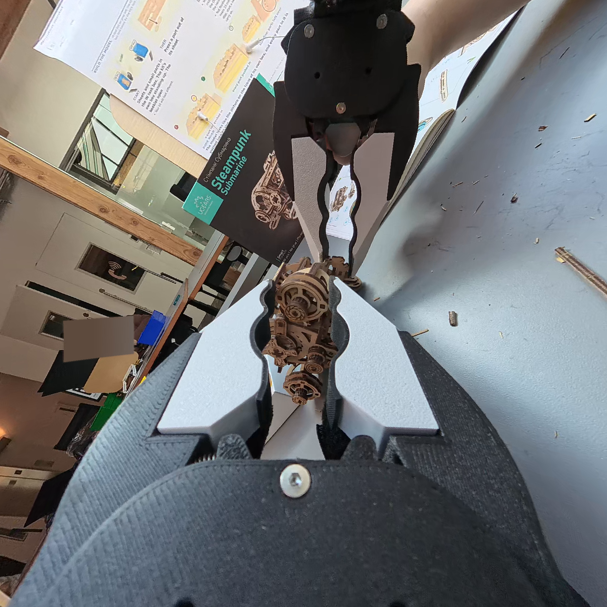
Work out how far the spot at pixel (129,115) is from the camera's viewpoint.
[A] 410 mm
[B] 42 mm
[C] 89 mm
[D] 191 mm
Answer:
A
depth check: the spot at pixel (203,313) beyond the spot at pixel (1,594)?
[A] Yes
[B] No
Answer:
A
Give the depth of the spot at pixel (321,312) relative to the camera.
[A] 146 mm
[B] 87 mm
Answer:
A
What is the direct line distance between the spot at pixel (302,333) and the spot at pixel (310,393)?
[A] 36 mm
[B] 52 mm
Answer:
B
What is the Euclidean distance between the spot at pixel (477,21) and the spot at pixel (321,312)?
[A] 523 mm
[B] 253 mm
Answer:
B
What's the camera's distance to the spot at pixel (310,393)?
[A] 181 mm
[B] 359 mm
Answer:
A
How much distance separates the camera from the spot at pixel (302,333)?
[A] 156 mm
[B] 104 mm
Answer:
A
